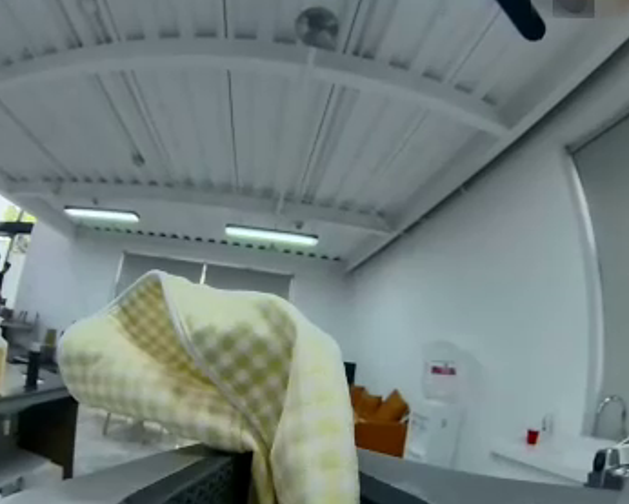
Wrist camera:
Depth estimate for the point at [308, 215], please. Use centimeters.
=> About 331.5 centimeters from the camera.
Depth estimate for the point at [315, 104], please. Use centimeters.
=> About 204.1 centimeters from the camera.
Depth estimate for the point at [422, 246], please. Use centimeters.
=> About 312.7 centimeters from the camera.
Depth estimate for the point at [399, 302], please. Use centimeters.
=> About 334.5 centimeters from the camera.
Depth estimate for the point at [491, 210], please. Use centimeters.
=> About 218.6 centimeters from the camera.
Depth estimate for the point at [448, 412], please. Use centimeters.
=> About 183.3 centimeters from the camera.
